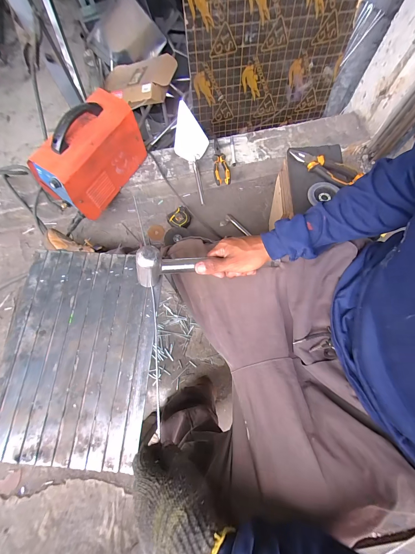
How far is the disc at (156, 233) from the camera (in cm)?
89.4
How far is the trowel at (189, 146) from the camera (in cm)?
85.0
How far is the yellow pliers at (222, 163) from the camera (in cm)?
85.0
